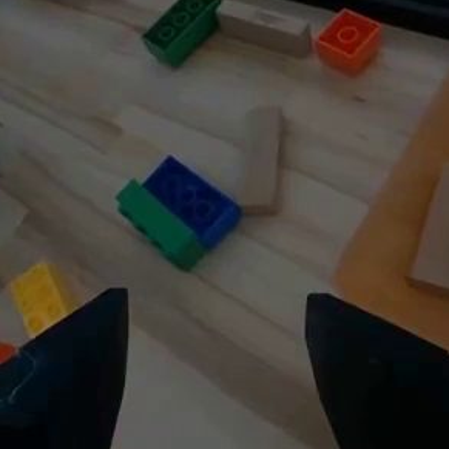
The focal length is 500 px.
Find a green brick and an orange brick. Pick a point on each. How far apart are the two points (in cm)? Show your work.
Green brick: at (145, 212), depth ≈ 33.0 cm
Orange brick: at (347, 42), depth ≈ 33.7 cm
Gap in the image plane ≈ 17.8 cm
Depth gap = 33.7 - 33.0 = 0.7 cm
Distance = √(gap in the image plane² + depth gap²) = √(17.8² + 0.7²) = 17.8 cm
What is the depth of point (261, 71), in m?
0.381
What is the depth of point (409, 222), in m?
0.299
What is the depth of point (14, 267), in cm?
39.1
